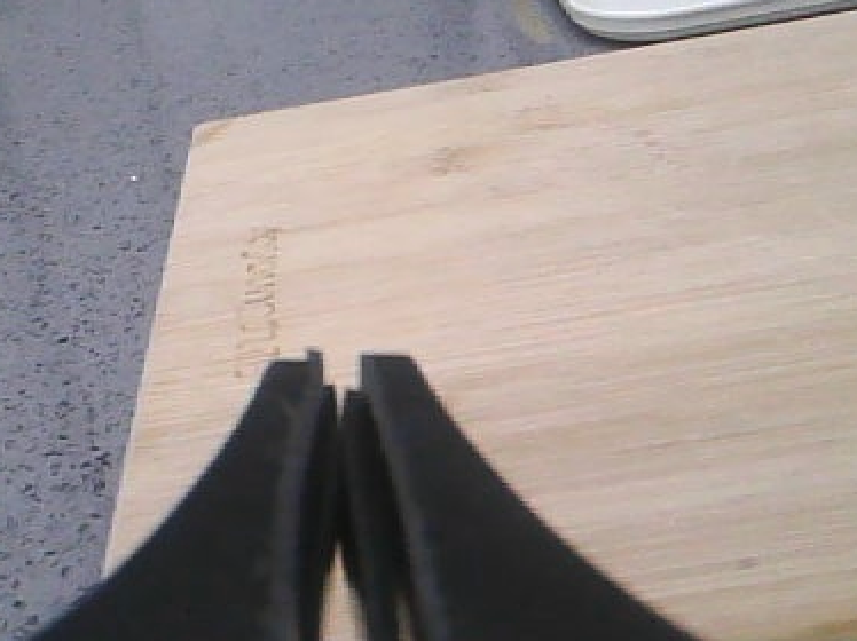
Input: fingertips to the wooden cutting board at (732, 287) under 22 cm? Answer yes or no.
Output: yes
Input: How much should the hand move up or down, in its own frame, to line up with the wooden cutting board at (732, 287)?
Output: 3.5 cm down
